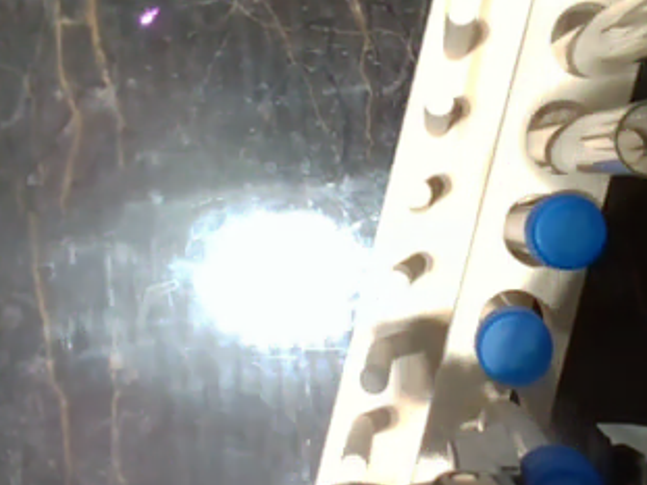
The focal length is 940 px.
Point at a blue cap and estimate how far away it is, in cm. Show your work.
Pixel: (564, 225)
Opposite edges: (525, 232), (606, 232)
Apparent size = 606 − 525 = 81 px
True size ≈ 2.1 cm
Depth = focal length × true size / apparent size = 940 × 2.1 / 81 = 24.4 cm
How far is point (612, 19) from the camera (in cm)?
23.6
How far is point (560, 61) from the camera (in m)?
0.278
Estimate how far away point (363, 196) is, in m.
0.362
